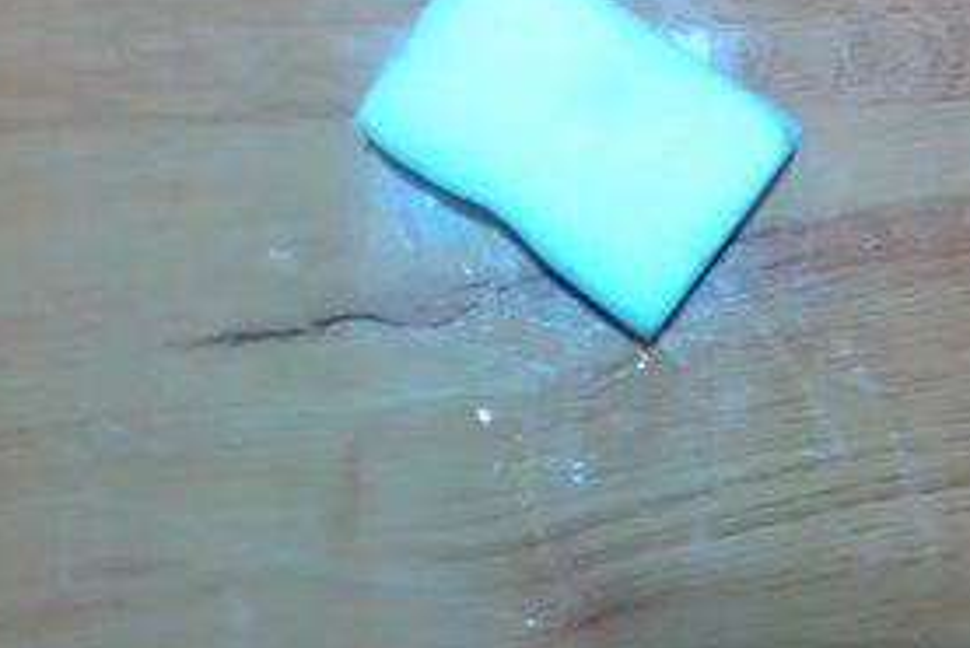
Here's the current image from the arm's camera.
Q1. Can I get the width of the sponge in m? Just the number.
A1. 0.060

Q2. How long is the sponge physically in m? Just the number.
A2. 0.094

